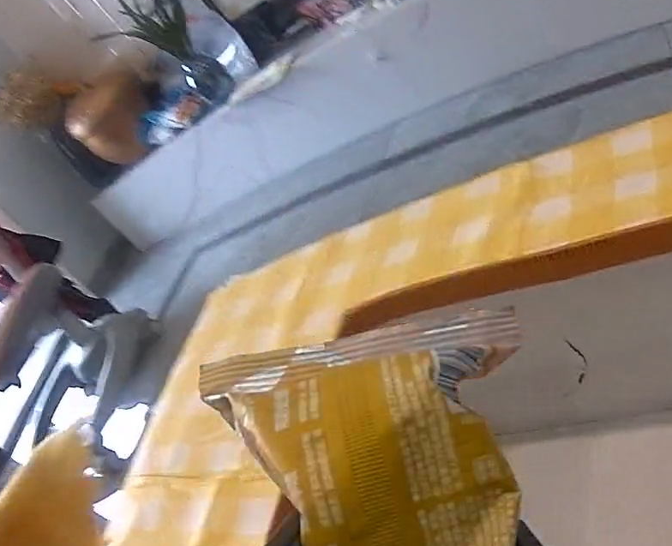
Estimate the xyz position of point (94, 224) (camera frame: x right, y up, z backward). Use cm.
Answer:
(-94.4, 21.6, -239.7)

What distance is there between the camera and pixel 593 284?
226 millimetres

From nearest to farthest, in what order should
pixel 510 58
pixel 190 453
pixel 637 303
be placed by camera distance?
pixel 637 303
pixel 190 453
pixel 510 58

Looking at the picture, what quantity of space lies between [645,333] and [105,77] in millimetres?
2119

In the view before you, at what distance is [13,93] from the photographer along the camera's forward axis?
1.961m

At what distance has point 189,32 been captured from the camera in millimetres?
1850

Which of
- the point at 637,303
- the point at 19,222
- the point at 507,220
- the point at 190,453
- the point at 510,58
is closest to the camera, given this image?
the point at 637,303

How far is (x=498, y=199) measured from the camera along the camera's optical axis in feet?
1.544

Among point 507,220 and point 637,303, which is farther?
point 507,220

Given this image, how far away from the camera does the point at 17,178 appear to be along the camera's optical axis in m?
2.174

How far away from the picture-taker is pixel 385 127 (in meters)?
1.727

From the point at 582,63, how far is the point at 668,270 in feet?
4.329

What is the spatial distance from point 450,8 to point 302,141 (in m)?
0.601

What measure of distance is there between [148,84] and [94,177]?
390 millimetres

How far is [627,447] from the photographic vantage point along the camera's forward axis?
0.871 ft

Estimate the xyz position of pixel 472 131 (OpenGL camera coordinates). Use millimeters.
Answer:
(300, 327, -1413)

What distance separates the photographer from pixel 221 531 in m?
0.409

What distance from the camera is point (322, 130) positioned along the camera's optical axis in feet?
5.901

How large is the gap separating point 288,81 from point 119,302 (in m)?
0.989

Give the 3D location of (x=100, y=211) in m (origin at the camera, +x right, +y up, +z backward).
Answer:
(-0.926, 0.267, -2.416)

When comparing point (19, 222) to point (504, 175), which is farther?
point (19, 222)

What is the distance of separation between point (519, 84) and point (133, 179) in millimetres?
1311

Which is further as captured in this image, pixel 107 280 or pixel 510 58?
pixel 107 280
